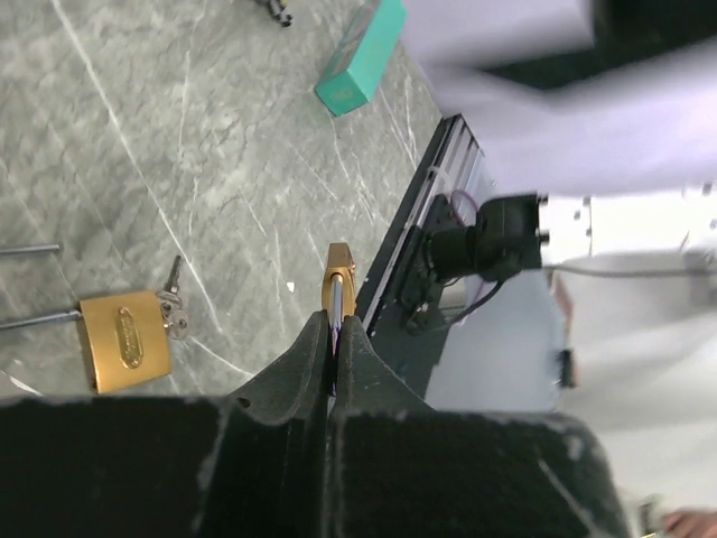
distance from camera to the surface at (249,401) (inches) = 3.0
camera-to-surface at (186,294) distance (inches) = 12.4
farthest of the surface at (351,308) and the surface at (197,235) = surface at (197,235)
